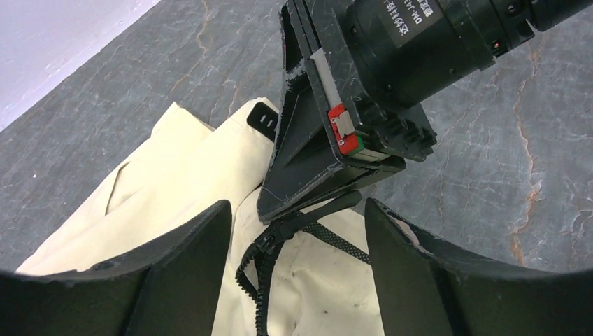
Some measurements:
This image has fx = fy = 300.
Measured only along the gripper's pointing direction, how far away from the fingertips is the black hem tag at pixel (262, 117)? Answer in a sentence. Only counting the approach direction, the black hem tag at pixel (262, 117) is forward of the fingertip plane by 9.3 centimetres.
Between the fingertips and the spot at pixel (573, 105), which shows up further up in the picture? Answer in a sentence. In the picture, the spot at pixel (573, 105) appears further up.
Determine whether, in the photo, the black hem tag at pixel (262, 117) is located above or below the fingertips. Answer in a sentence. In the photo, the black hem tag at pixel (262, 117) is above the fingertips.
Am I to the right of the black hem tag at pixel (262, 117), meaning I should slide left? Yes.
